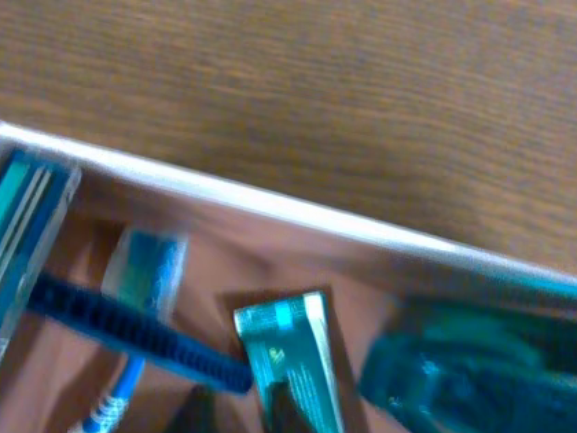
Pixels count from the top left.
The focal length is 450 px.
Input: fingertips to the green toothpaste tube under 1.2 in? Format: JSON
Output: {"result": false}
